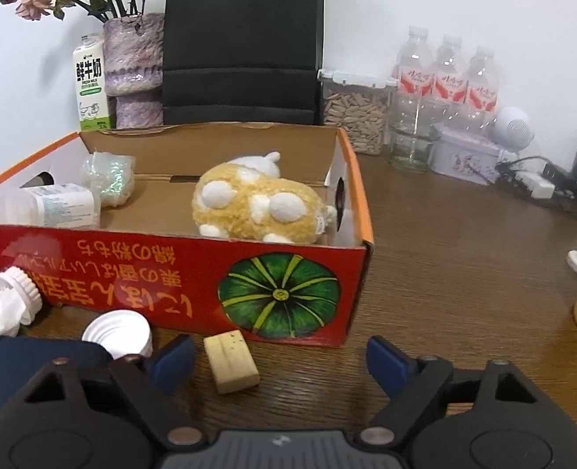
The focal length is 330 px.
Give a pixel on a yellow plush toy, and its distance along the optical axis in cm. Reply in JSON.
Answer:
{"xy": [255, 204], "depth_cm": 22.7}

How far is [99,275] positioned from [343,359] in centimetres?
14.3

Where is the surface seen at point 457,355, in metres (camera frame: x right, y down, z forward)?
(0.104, 0.071, 0.171)

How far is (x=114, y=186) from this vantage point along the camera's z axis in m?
0.284

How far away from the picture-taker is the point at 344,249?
0.136 metres

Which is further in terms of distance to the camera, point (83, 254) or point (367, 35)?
point (367, 35)

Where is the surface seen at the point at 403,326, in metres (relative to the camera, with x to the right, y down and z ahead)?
(0.073, 0.057, 0.192)

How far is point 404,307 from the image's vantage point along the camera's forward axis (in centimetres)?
20.7

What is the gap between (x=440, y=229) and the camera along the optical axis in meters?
0.302

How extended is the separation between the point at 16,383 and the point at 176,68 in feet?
1.653

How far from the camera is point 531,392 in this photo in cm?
6.3

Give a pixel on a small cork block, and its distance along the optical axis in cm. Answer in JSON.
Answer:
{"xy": [231, 361], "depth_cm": 15.1}

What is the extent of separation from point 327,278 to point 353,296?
0.017 meters

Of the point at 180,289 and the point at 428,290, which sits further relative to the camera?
the point at 428,290

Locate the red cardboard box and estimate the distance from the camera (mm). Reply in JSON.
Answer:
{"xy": [150, 270], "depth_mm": 152}

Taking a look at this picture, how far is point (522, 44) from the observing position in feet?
1.335

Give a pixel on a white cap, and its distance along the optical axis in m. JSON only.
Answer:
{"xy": [119, 334], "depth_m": 0.154}

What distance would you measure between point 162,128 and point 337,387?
31.9 centimetres

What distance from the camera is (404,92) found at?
1.455 feet

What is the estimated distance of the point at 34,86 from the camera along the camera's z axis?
619mm

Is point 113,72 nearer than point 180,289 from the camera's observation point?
No
